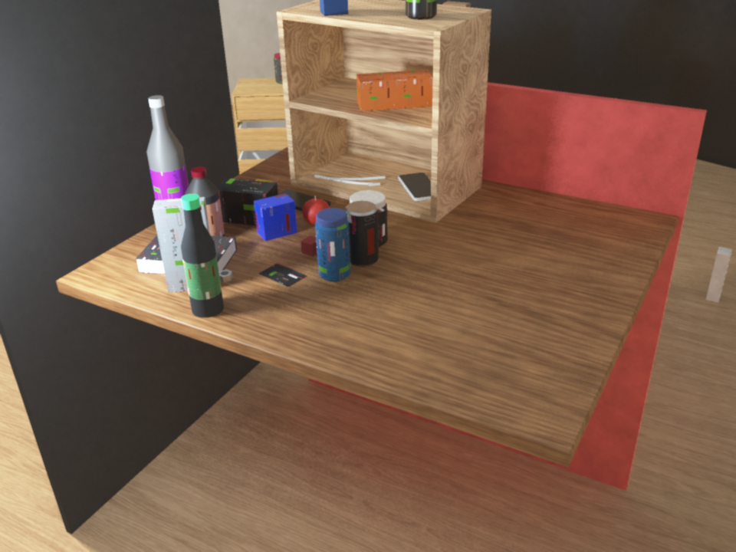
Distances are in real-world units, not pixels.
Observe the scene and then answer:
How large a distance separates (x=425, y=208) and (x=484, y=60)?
0.357 m

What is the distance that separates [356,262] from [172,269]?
0.364 metres

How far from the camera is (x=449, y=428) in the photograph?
7.806ft

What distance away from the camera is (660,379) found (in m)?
2.571

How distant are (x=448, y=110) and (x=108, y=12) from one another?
83.7 centimetres

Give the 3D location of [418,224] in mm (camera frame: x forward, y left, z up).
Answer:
(1706, -114, 117)

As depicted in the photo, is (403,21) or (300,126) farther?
(300,126)

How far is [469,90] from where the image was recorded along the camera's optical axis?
5.495 ft

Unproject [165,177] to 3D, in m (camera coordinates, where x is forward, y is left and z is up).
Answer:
(1.625, 0.435, 0.212)

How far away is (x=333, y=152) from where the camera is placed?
2.005 metres

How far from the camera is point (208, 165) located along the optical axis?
2.206m

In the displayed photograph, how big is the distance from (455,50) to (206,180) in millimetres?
587

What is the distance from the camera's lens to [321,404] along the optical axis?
2.502 metres

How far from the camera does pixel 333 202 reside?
1.816m

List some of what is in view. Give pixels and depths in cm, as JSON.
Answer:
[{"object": "phone", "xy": [416, 185], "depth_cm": 183.3}, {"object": "jar", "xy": [333, 244], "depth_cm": 145.0}]

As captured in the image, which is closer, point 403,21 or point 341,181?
point 403,21

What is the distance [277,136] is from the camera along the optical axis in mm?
3457

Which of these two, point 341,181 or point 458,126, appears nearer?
point 458,126
